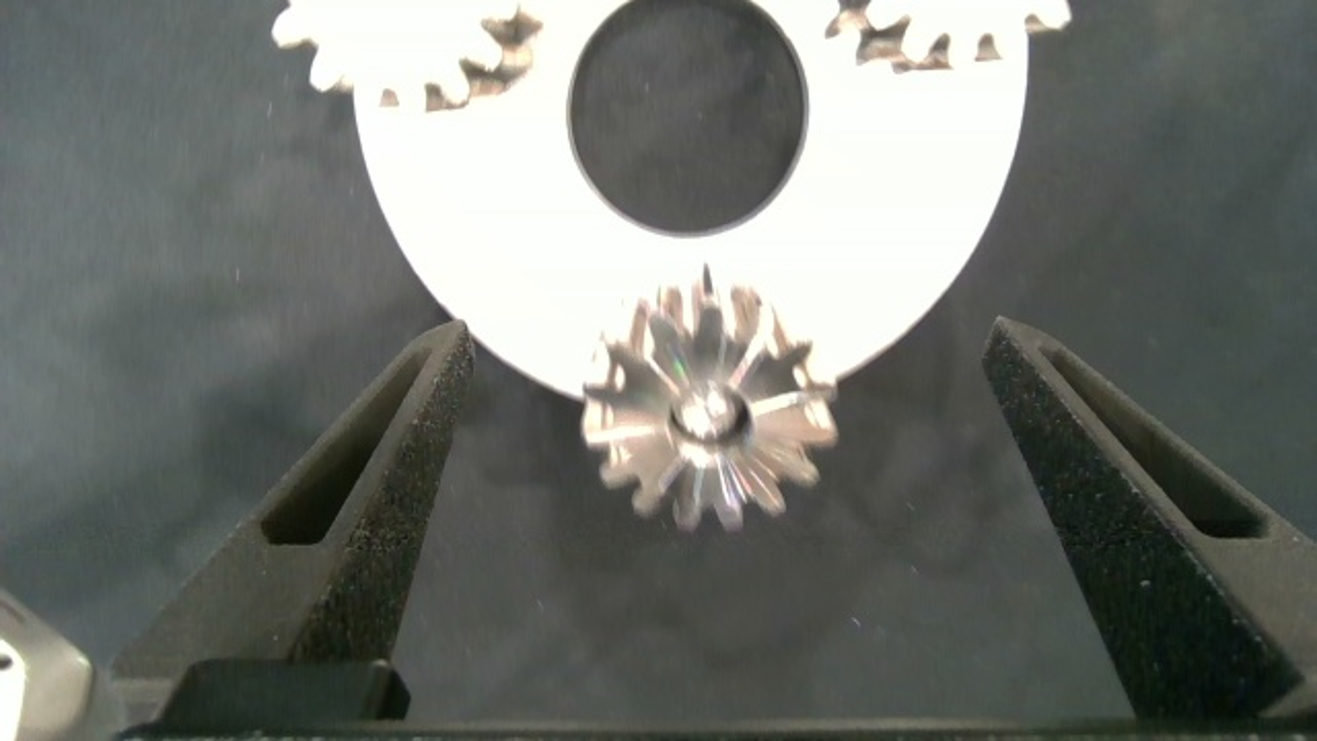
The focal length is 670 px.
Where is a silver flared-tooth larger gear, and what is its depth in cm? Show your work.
Location: (706, 408)
Edge pixels: (638, 487), (782, 332)
Size in pixels = √((782 − 638)² + (487 − 332)²) = 212 px
Physical size ≈ 3.7 cm
Distance = focal length × physical size ÷ size in pixels = 670 × 3.7 ÷ 212 = 11.7 cm
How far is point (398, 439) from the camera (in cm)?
9.5
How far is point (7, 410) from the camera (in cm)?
18.1
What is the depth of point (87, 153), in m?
0.154
